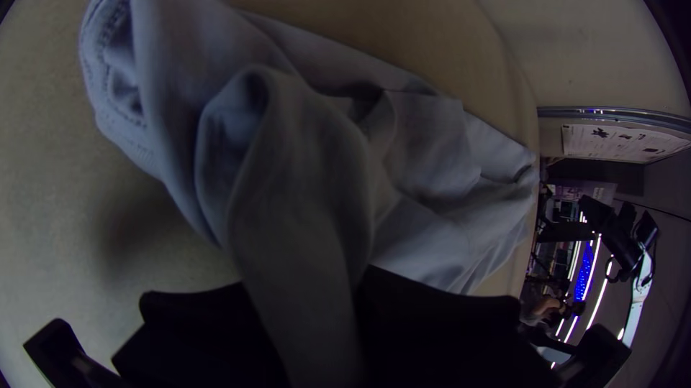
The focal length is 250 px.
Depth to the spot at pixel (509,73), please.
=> 31.8 centimeters
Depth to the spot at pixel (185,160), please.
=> 7.4 centimeters
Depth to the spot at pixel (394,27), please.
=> 13.2 centimeters
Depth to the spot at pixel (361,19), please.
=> 11.5 centimeters
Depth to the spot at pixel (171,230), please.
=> 8.0 centimeters
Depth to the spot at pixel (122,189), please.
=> 6.8 centimeters
